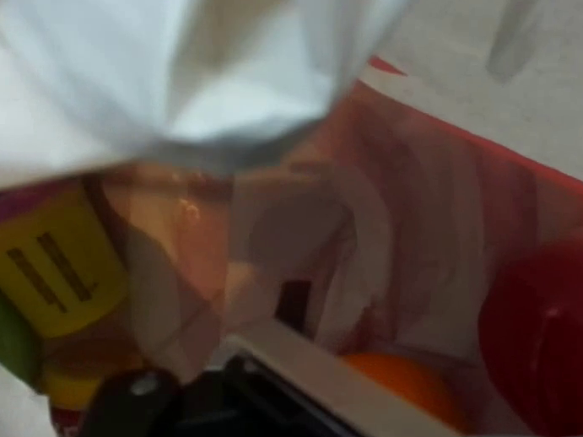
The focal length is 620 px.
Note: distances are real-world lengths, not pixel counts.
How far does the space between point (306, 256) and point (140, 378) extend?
0.131m

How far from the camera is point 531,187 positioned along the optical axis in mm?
205

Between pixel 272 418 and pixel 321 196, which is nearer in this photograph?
pixel 272 418

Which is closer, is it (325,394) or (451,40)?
(325,394)

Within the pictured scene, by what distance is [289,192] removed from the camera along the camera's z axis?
0.229 m

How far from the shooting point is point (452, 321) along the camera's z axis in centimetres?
22.0

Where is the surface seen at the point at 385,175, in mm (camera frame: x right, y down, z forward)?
(34, -16, 219)

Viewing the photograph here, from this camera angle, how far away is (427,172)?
0.707 ft

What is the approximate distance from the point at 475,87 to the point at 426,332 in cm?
9.0

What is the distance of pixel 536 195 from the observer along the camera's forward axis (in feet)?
0.671

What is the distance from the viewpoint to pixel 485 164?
20.8cm

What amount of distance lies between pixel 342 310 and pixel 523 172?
0.082m

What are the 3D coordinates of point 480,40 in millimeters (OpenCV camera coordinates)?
(64, -60, 202)

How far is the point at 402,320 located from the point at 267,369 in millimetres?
125

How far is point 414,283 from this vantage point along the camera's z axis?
0.224m

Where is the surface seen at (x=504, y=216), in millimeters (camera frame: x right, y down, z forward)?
(74, -1, 210)

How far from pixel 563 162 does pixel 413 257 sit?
62 mm

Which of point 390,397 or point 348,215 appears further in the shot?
point 348,215

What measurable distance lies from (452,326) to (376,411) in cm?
13.9

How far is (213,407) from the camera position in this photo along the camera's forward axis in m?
0.110

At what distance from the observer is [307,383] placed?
0.098 m
